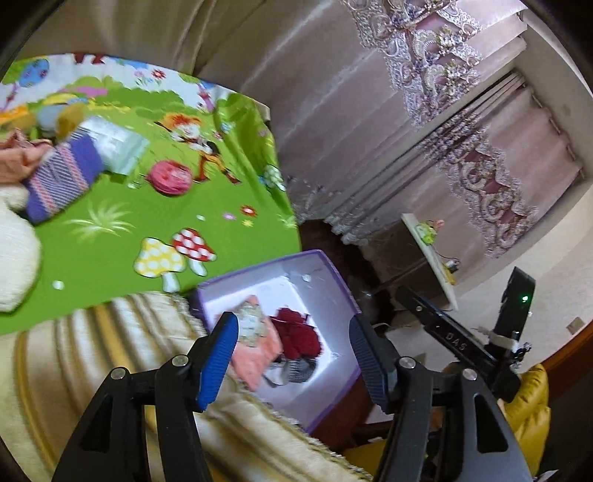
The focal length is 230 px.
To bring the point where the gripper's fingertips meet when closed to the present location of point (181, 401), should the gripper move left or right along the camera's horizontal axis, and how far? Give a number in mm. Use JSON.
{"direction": "left", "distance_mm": 34}

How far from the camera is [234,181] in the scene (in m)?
0.43

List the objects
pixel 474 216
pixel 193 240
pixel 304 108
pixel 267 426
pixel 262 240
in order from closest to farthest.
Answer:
pixel 267 426
pixel 193 240
pixel 262 240
pixel 304 108
pixel 474 216

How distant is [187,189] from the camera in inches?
12.37

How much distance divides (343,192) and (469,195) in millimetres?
1006

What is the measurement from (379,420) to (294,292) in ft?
3.38

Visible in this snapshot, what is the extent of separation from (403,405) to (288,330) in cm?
35.5

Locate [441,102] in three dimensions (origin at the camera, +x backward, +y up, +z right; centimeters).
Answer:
(-82.2, 83.1, 80.7)

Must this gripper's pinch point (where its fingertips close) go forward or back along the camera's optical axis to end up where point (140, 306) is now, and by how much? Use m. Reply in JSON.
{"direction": "forward", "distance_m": 0.035}

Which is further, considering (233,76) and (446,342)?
(233,76)

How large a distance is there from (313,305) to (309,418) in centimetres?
27.7

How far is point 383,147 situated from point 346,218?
825 mm

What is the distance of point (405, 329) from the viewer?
148.9 centimetres

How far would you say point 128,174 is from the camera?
0.26m

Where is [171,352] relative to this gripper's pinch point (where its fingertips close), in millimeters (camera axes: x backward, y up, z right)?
(-13, -37, -91)

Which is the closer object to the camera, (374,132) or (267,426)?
(267,426)

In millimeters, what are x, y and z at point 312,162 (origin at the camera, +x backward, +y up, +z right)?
(-959, 421, 88)

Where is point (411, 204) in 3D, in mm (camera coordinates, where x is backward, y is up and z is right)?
(-1570, 399, 927)

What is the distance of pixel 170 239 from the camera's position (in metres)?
0.27

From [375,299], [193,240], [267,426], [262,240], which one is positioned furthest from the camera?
[375,299]

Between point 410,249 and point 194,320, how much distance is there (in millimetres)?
1857

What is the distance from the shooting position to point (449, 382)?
0.206 feet

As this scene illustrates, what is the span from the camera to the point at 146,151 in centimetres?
30.3

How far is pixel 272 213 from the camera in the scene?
1.466ft

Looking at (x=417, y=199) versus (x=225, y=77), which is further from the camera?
(x=417, y=199)

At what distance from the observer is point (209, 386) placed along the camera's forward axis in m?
0.07

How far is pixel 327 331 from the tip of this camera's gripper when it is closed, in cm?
40.9
